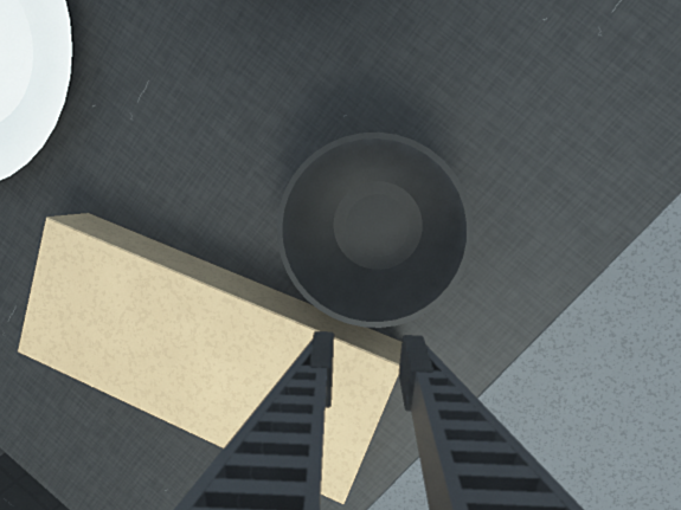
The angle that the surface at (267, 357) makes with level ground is 0 deg.
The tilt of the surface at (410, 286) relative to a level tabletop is 57 deg.
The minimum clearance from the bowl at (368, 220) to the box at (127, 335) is 1.3 cm.
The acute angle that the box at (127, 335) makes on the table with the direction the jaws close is 17 deg.
